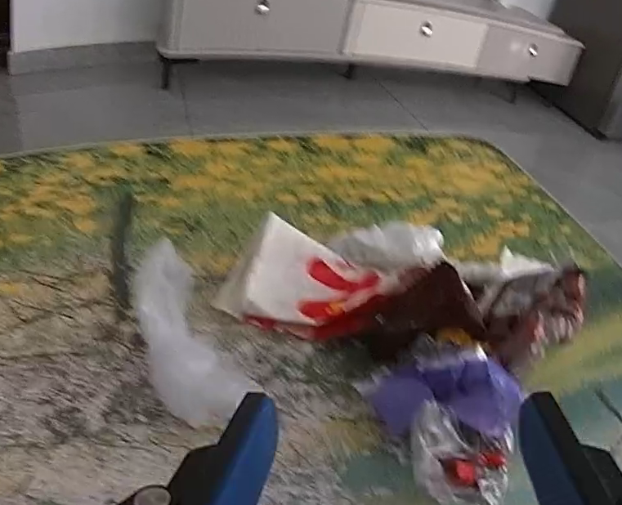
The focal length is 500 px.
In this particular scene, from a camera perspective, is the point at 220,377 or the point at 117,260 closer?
the point at 220,377

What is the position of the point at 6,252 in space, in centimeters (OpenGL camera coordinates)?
(-20.6, 0.2, -29.4)

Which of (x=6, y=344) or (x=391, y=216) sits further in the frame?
(x=391, y=216)

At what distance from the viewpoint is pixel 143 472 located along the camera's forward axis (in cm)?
20.2

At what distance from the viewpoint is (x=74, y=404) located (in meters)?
0.22

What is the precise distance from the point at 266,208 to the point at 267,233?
8.4 centimetres

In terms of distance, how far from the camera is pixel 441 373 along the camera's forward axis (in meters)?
0.22

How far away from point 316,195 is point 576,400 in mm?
241

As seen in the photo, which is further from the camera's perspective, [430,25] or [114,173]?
[430,25]

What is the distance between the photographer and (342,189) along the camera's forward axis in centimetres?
40.4

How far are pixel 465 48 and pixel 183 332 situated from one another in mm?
1923

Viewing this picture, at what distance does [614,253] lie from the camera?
49.56 inches

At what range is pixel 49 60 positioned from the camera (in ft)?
5.36

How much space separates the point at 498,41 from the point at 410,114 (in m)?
0.57

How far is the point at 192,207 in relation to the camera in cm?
35.6

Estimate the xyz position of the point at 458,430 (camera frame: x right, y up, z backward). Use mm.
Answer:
(65, -80, -208)

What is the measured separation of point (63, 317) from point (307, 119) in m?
1.38

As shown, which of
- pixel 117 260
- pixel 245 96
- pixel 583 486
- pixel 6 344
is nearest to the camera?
pixel 583 486

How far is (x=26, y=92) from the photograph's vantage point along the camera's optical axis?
1487mm

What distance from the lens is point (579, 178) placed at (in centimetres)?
161.0

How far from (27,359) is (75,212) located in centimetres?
13.0

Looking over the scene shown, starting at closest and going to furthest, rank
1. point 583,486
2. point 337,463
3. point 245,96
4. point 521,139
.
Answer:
1. point 583,486
2. point 337,463
3. point 245,96
4. point 521,139

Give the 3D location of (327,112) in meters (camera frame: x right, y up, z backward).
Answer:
(0.045, 0.462, -1.621)
